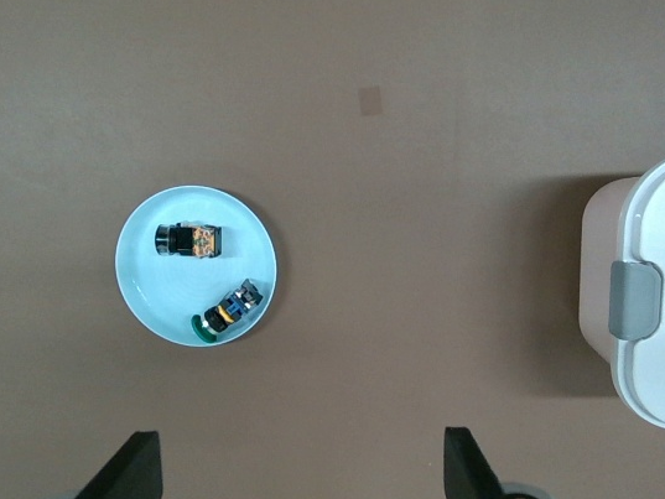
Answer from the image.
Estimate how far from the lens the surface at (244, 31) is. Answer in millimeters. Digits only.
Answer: 519
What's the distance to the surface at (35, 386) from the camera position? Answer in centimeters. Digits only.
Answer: 59.1
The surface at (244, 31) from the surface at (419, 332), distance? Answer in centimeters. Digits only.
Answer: 38.6
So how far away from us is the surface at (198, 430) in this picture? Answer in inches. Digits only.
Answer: 23.1
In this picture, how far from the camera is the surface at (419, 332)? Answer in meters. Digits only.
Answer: 0.554
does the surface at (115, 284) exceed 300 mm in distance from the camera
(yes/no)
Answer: Yes.
